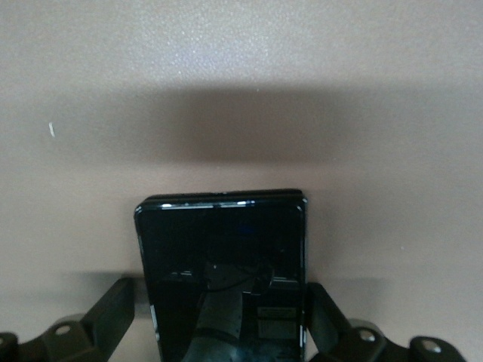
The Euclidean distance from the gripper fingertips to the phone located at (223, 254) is 0.05 metres.
